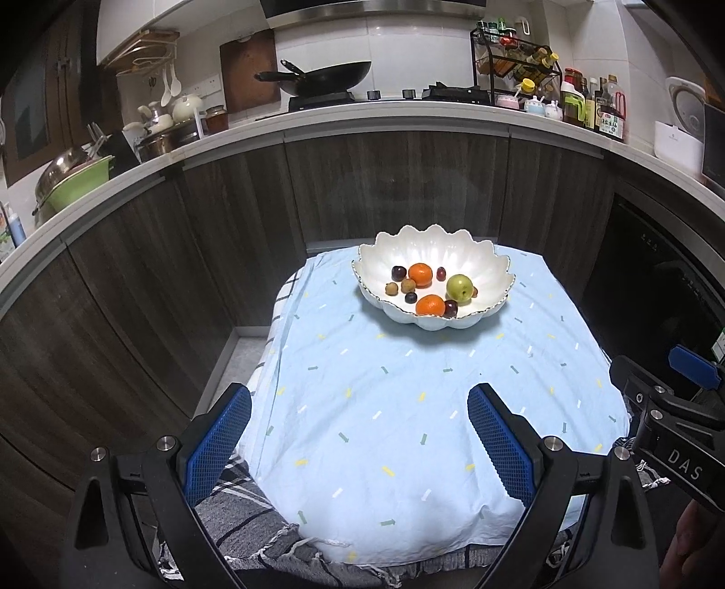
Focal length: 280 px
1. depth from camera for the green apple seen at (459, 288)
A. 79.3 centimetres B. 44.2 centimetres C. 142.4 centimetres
B.
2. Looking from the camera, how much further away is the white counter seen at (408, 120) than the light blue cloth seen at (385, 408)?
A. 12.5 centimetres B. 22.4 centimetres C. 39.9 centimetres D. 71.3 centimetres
B.
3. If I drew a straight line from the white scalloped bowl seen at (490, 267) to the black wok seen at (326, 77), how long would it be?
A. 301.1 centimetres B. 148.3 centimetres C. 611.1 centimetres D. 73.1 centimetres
D.
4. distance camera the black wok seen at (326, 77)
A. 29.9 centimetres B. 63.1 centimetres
B.
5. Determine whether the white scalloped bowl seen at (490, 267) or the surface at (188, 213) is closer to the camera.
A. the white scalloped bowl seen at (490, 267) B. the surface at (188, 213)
A.
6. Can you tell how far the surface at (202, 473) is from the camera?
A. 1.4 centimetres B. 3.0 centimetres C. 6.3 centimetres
C.
